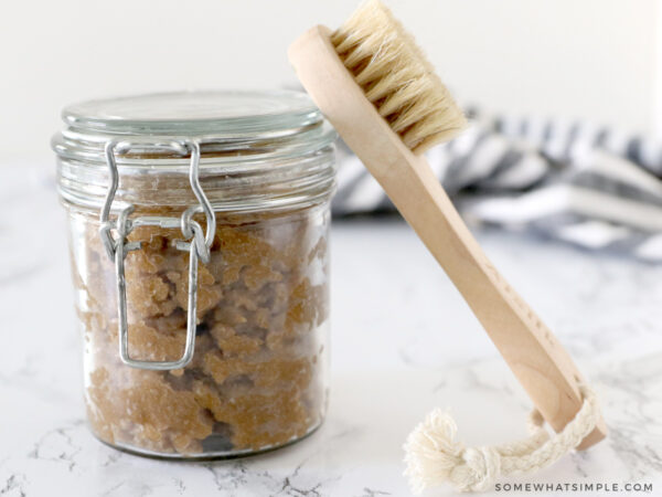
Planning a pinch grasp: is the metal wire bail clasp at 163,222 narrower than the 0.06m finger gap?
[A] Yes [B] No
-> [A] Yes
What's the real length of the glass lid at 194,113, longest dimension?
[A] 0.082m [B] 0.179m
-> [A] 0.082m
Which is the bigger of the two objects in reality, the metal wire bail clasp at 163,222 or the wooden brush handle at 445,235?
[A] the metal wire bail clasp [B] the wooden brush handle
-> [B] the wooden brush handle
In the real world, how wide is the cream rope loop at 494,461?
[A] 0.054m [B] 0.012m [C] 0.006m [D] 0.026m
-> [D] 0.026m
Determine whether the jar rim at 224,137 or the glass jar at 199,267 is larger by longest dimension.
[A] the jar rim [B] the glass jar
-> [B] the glass jar
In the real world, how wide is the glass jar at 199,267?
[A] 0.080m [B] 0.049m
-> [A] 0.080m
